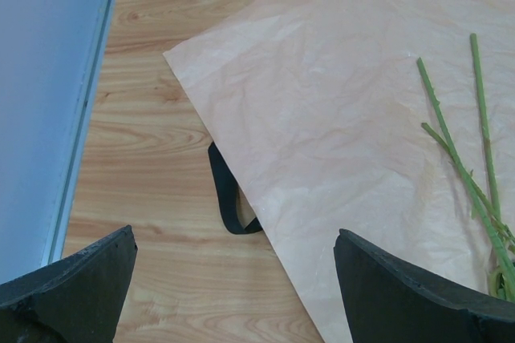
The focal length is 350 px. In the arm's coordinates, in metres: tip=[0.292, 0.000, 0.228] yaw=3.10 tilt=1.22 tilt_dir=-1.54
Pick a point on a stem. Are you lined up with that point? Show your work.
Stem: at (511, 276)
Spot straight below the gripper: (276, 278)
Error right in the picture ≈ 0.204 m
Error up in the picture ≈ -0.004 m
Picture right, in the arm's axes = (cos(yaw), sin(yaw)) = (cos(3.10), sin(3.10)) = (-0.999, 0.042)
Picture up, in the arm's axes = (-sin(yaw), cos(yaw)) = (-0.042, -0.999)
Move = error right × picture right + error up × picture up = 0.204 × (-0.999, 0.042) + (-0.004) × (-0.042, -0.999) = (-0.204, 0.013) m
Goal = tip + move = (0.292, 0.000) + (-0.204, 0.013) = (0.088, 0.013) m
Length of the move = √((-0.204)² + 0.013²) = 0.204 m
Lined up (within 0.02 m)? 0.204 ≥ 0.02, so no
